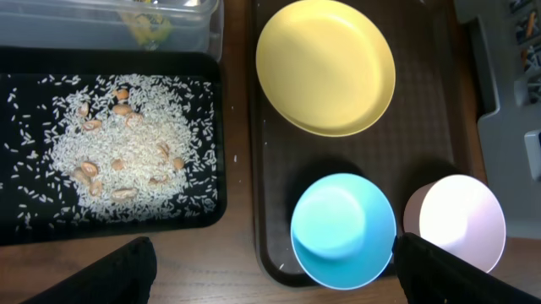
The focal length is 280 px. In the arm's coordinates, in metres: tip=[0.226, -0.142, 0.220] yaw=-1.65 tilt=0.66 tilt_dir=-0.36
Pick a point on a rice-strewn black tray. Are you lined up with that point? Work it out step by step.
Rice-strewn black tray: at (29, 66)
Where the gripper would land if lowered straight down: (228, 215)
Offset right in the image ~ -0.214 m
Offset up in the image ~ 0.152 m
Image right, in the arm's axes = (cos(yaw), sin(yaw)) = (cos(-1.65), sin(-1.65)) = (-0.079, -0.997)
Image up, in the arm's axes = (-sin(yaw), cos(yaw)) = (0.997, -0.079)
Move = offset right * image right + offset up * image up = -0.214 * (-0.079, -0.997) + 0.152 * (0.997, -0.079) = (0.168, 0.201) m
Goal = tip + move = (0.226, -0.142) + (0.168, 0.201) = (0.394, 0.059) m
Distance to move = sqrt(0.168**2 + 0.201**2) = 0.262 m
Lined up (within 0.02 m)? 0.262 >= 0.02, so no
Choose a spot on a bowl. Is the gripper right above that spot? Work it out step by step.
Bowl: at (342, 219)
Where the gripper would land if lowered straight down: (228, 215)
Offset right in the image ~ 0.134 m
Offset up in the image ~ -0.005 m
Image right, in the arm's axes = (cos(yaw), sin(yaw)) = (cos(-1.65), sin(-1.65)) = (-0.079, -0.997)
Image up, in the arm's axes = (-sin(yaw), cos(yaw)) = (0.997, -0.079)
Move = offset right * image right + offset up * image up = 0.134 * (-0.079, -0.997) + (-0.005) * (0.997, -0.079) = (-0.016, -0.133) m
Goal = tip + move = (0.226, -0.142) + (-0.016, -0.133) = (0.210, -0.275) m
Distance to move = sqrt((-0.016)**2 + (-0.133)**2) = 0.134 m
Lined up (within 0.02 m)? 0.134 >= 0.02, so no
